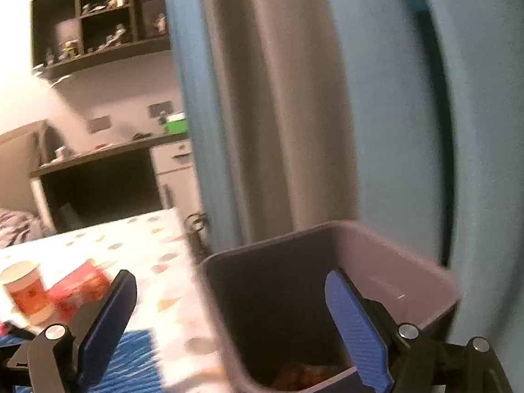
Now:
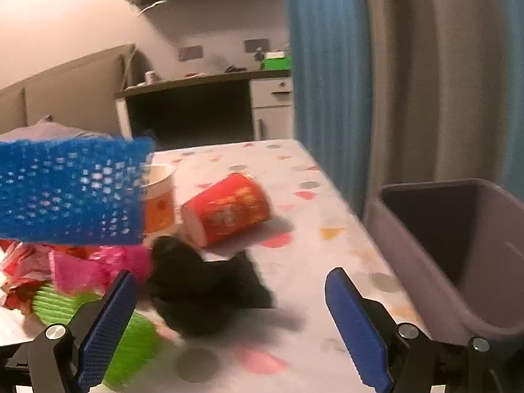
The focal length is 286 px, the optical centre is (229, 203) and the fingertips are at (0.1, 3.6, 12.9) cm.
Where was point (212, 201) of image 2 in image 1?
[66, 287]
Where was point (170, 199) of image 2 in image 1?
[39, 287]
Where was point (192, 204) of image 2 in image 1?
[52, 291]
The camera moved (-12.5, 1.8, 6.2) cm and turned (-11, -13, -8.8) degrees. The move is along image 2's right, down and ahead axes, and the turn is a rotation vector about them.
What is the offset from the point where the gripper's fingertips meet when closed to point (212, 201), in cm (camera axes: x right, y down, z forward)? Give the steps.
Match in image 1: (66, 287)
Lens distortion: too large to triangulate
Depth by eye ≈ 30.3 cm
Right of the camera = (x - centre x) · depth / focal length = (212 - 229) · 30.3 / 286 = -1.8 cm
Down from the camera = (y - centre y) · depth / focal length = (201 - 203) · 30.3 / 286 = -0.2 cm
Offset = (right, down, depth) - fingertips = (-1.8, -0.2, 30.3) - (0.1, 3.6, 12.9) = (-1.9, -3.8, 17.4) cm
Would closing now pinch that exact spot? no
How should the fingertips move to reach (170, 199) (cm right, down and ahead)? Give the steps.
Match in image 1: (39, 287)
Lens distortion: too large to triangulate
Depth by eye ≈ 31.6 cm
Right of the camera ≈ -6.7 cm
Down from the camera ≈ -0.4 cm
Offset = (right, down, depth) - fingertips = (-6.7, -0.4, 31.6) - (0.1, 3.6, 12.9) = (-6.8, -4.0, 18.7) cm
Would closing now pinch that exact spot? no
